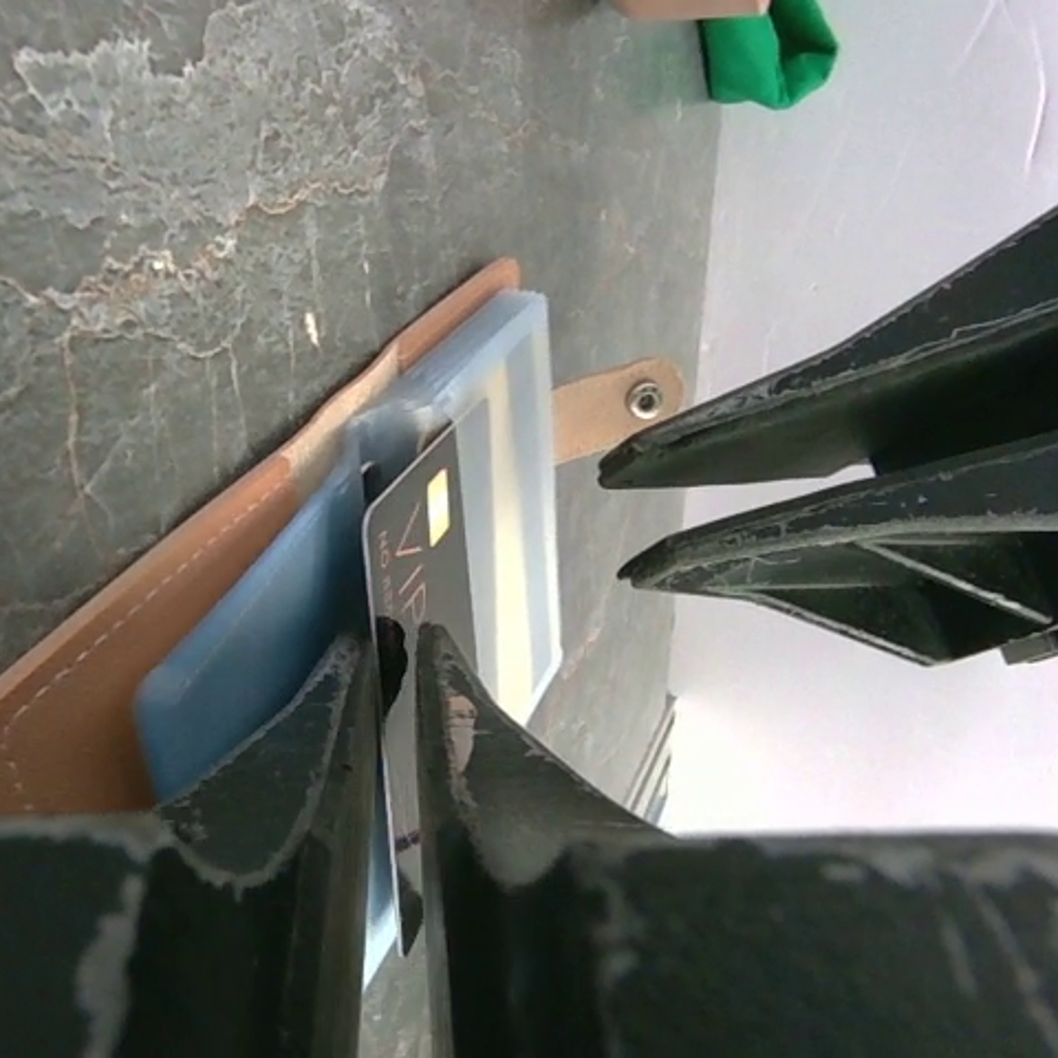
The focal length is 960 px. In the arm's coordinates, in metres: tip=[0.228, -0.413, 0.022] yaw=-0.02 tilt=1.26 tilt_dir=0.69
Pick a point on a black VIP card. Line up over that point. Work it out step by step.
Black VIP card: at (413, 519)
Spot straight below the gripper: (392, 650)
Offset right in the image: about 0.011 m
Offset up in the image: about 0.019 m
Image right, in the arm's axes = (cos(yaw), sin(yaw)) = (cos(-0.02), sin(-0.02)) = (1.000, -0.020)
Image up, in the arm's axes = (-sin(yaw), cos(yaw)) = (0.020, 1.000)
Move = offset right * image right + offset up * image up = 0.011 * (1.000, -0.020) + 0.019 * (0.020, 1.000) = (0.011, 0.019) m
Goal = tip + move = (0.228, -0.413) + (0.011, 0.019) = (0.239, -0.394) m
Length of the move = sqrt(0.011^2 + 0.019^2) = 0.022 m
Lined up to begin with (within 0.02 m)? 0.022 >= 0.02, so no
